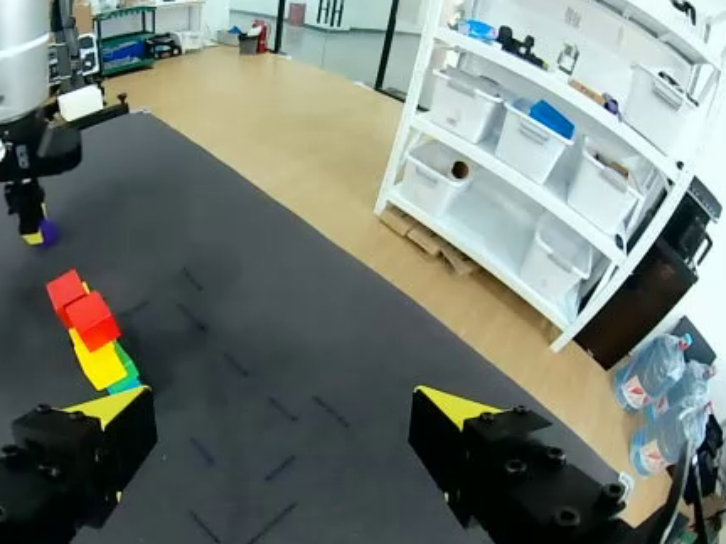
How far back from the lens is point <44, 300>, in mm?
298 mm

Is it the case that point <475, 179> lies farther from the camera than point <282, 71>? Write 1 for yes and 0 for no.
0

What's the distance to point <445, 349> from the camera position, in mm?
415 mm

How far off is point <526, 130> from whoever took this picture, in mm?
1138 mm

